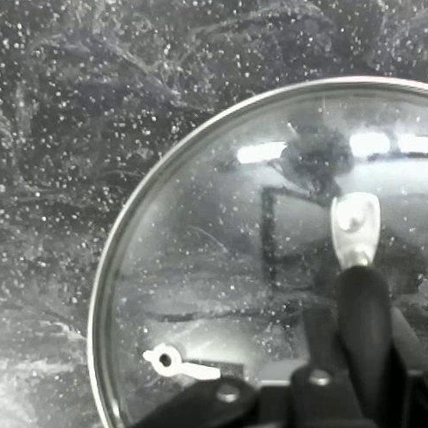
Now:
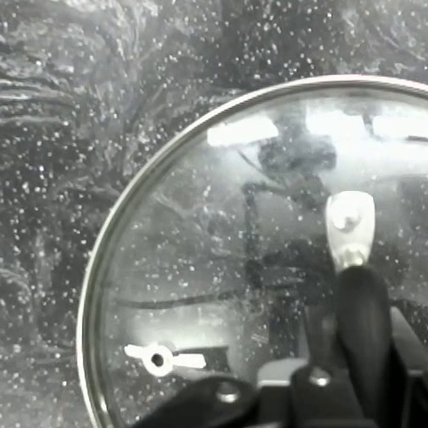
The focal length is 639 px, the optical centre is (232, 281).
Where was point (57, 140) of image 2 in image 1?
[33, 0]
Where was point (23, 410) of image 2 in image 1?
[9, 241]
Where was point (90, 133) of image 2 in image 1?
out of view
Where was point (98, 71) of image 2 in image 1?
out of view
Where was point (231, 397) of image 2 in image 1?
on the gripper
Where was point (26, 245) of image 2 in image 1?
[7, 96]
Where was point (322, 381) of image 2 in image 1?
on the gripper
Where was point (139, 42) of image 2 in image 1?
out of view
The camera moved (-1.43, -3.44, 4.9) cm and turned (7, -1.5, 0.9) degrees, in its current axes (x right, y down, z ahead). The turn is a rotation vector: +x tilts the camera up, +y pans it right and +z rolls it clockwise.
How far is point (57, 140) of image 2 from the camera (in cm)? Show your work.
Match in image 1: (33, 0)
Lens distortion: small
Without the rotation = (33, 0) rotated by (-7, 1.5, -0.9) degrees = (56, 93)
Parallax in y = 93 - 140 = -47 px
Pixels from centre = 93 - 281 = -188 px
Depth = (focal length * move down - pixels from centre * move ahead) / parallax = (639 * (-3.44) - (-188) * 4.9) / (-47) = (-2198.16 - (-921.2)) / (-47) = -1276.96 / (-47) = 27.2 cm
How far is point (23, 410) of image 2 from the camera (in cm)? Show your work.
Match in image 1: (9, 241)
Lens distortion: small
Without the rotation = (9, 241) rotated by (-7, 1.5, -0.9) degrees = (28, 323)
Parallax in y = 323 - 410 = -87 px
Pixels from centre = 323 - 281 = 42 px
Depth = (focal length * move down - pixels from centre * move ahead) / parallax = (639 * (-3.44) - 42 * 4.9) / (-87) = (-2198.16 - 205.8) / (-87) = -2403.96 / (-87) = 27.6 cm
